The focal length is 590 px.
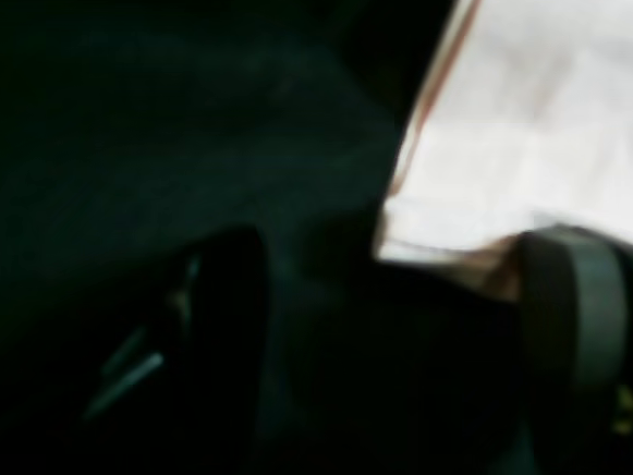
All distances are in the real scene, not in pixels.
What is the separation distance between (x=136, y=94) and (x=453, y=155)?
0.065m

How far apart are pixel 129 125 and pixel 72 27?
0.024 m

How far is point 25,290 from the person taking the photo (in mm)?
117

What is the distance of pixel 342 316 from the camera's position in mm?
117

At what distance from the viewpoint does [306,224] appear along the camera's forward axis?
0.401 feet

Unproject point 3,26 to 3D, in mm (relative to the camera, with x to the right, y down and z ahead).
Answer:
(-61, -41, 133)

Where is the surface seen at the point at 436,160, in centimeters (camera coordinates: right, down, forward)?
(2.4, -1.5, 11.7)

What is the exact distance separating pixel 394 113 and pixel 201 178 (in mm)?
42

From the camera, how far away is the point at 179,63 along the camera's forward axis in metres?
0.131

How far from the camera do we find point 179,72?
131 mm

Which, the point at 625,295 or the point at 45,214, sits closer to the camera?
the point at 625,295

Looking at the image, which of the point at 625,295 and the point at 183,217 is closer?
the point at 625,295

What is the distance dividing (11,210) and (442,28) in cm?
9.3

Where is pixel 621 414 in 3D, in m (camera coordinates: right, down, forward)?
(0.043, 0.025, 0.077)

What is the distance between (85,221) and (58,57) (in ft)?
0.116

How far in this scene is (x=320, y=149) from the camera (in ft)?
0.417

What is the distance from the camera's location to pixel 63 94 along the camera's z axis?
0.129 m

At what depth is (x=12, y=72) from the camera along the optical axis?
130 millimetres

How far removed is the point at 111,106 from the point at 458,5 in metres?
0.074

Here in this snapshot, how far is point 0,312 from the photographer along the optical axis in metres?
0.116

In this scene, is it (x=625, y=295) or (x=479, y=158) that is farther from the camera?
(x=479, y=158)
